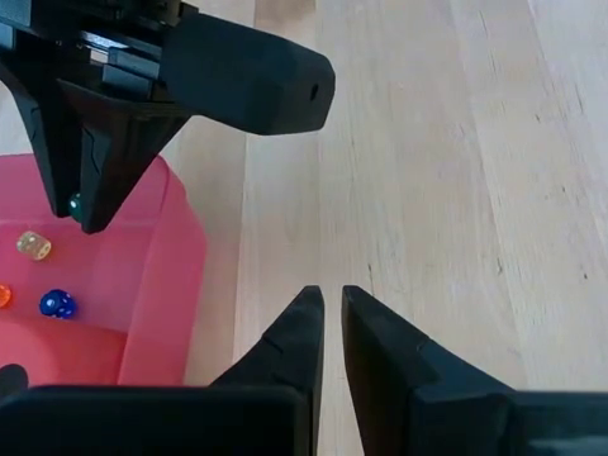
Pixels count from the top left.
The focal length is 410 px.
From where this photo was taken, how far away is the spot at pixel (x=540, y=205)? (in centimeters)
23.2
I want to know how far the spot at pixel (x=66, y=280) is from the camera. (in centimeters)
25.5
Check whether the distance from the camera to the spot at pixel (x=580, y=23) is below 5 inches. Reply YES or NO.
NO.
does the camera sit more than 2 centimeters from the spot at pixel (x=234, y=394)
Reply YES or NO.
YES.
